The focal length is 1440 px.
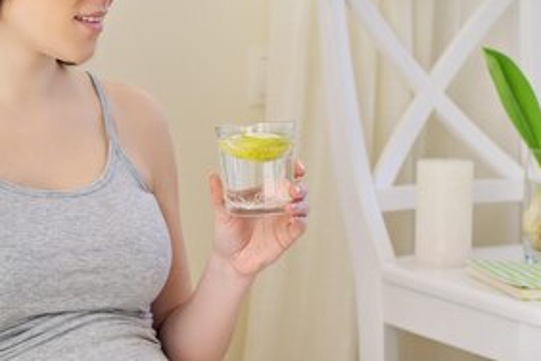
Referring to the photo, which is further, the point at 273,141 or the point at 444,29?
the point at 444,29

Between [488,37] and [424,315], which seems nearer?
[424,315]

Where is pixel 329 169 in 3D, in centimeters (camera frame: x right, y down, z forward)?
(10, -2, 244)

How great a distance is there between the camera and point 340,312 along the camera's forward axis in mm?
2455

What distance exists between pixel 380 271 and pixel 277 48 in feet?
1.50

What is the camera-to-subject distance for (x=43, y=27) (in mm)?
1528

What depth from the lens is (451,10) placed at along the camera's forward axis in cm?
255

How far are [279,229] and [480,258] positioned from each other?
0.69m

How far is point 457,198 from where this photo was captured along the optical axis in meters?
2.16

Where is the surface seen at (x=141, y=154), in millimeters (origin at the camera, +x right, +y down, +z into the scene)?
(-152, -30, 1695)

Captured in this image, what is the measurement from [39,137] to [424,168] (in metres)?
0.75

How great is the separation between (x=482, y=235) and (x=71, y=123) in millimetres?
1152

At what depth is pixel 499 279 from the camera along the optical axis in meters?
2.00

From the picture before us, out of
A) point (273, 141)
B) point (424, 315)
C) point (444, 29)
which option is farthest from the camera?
point (444, 29)

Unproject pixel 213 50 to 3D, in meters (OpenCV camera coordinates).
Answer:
(-0.09, -0.21, 2.39)

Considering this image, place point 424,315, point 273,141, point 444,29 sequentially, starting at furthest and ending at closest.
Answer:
1. point 444,29
2. point 424,315
3. point 273,141

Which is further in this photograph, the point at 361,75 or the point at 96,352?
the point at 361,75

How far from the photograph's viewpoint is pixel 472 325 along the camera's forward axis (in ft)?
6.64

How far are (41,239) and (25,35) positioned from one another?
231mm

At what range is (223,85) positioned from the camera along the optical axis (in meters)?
2.42

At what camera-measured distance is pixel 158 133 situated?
5.69ft

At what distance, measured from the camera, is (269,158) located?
1455 mm

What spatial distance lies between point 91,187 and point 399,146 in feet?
2.77
